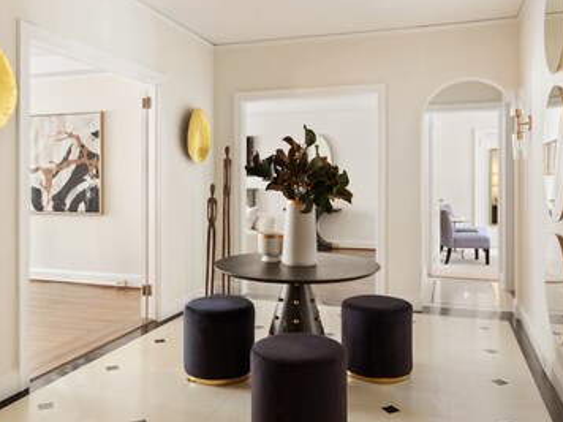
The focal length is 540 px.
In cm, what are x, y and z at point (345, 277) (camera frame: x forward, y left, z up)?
(343, -39, -40)

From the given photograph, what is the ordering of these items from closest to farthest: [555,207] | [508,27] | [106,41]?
[555,207], [106,41], [508,27]

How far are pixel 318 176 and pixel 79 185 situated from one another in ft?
14.1

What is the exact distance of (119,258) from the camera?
6.75 meters

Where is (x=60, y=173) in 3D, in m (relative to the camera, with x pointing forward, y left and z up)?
(6.87, 2.84, 0.49)

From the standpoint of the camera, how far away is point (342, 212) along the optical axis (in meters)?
10.7

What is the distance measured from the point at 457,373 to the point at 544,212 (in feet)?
4.19

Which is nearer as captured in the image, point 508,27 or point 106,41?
point 106,41

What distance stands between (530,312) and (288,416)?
9.43 feet

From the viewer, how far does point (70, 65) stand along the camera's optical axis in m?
6.31

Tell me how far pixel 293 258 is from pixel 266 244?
0.29 m

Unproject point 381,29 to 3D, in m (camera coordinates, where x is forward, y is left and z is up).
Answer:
(5.44, -1.02, 1.86)

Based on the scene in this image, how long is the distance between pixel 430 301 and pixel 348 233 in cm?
474

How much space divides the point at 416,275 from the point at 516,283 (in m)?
0.96

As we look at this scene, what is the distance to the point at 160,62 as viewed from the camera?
498 cm

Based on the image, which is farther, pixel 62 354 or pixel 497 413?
pixel 62 354

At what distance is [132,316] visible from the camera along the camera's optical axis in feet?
17.4

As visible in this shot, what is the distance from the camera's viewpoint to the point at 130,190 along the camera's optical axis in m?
6.67

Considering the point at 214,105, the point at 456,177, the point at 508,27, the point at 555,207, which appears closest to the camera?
the point at 555,207

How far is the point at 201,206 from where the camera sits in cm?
588

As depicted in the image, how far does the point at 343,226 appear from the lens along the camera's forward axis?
10.7 metres

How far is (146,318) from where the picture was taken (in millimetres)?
5171

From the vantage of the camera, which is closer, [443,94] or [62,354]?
[62,354]
